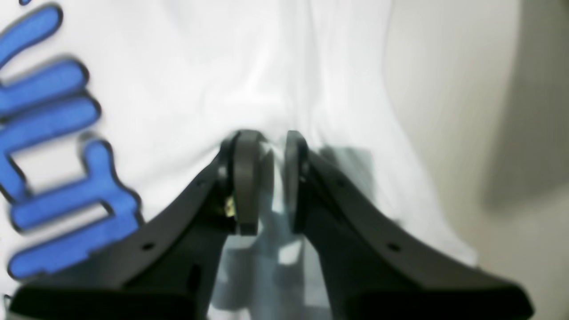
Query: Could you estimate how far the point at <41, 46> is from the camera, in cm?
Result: Depth: 11.9 cm.
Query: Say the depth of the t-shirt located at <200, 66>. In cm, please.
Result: Maybe 12.4 cm.
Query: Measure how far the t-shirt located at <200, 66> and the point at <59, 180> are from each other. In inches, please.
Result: Looks like 3.7 in.
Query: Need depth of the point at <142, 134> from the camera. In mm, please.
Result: That's 125 mm.
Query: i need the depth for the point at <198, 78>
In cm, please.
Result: 12.5 cm from the camera.
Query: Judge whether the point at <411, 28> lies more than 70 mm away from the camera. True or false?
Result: True.
